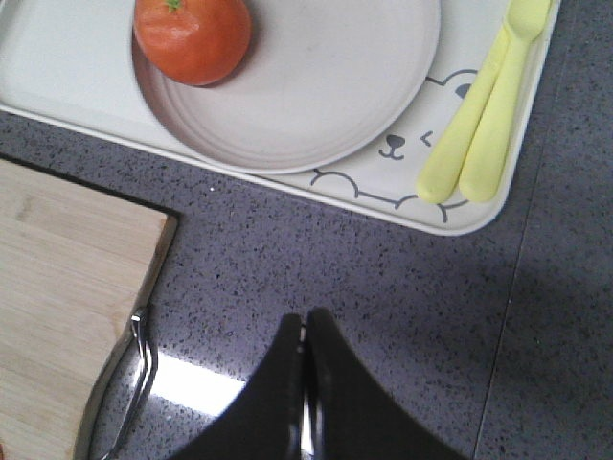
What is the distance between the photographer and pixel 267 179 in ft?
0.989

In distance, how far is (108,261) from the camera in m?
0.298

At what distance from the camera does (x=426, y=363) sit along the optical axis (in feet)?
0.901

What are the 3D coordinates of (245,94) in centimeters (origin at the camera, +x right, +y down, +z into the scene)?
(-3.9, -8.5, 32.2)

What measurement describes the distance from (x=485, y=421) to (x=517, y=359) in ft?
0.127

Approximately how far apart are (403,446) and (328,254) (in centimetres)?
23.4

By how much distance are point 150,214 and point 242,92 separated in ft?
0.336

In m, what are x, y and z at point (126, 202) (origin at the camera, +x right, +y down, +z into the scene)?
(-0.113, -0.010, 0.303)

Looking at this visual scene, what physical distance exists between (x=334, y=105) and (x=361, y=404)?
0.852 ft

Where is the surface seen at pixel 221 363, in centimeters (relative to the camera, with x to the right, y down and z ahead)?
(-5.0, 8.9, 29.2)

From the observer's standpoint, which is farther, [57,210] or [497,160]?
[57,210]

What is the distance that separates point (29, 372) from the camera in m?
0.293

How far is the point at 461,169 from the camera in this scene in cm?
28.6

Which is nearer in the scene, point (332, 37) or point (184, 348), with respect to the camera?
point (184, 348)

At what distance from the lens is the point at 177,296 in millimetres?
304

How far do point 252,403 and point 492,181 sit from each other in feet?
0.789

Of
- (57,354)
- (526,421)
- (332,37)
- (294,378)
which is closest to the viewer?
(294,378)

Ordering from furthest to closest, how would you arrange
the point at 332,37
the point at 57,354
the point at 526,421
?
the point at 332,37, the point at 57,354, the point at 526,421

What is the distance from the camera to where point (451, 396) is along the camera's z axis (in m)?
0.270

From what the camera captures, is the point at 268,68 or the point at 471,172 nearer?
the point at 471,172

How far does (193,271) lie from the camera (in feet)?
1.003

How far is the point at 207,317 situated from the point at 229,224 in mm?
61

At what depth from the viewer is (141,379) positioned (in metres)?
0.294
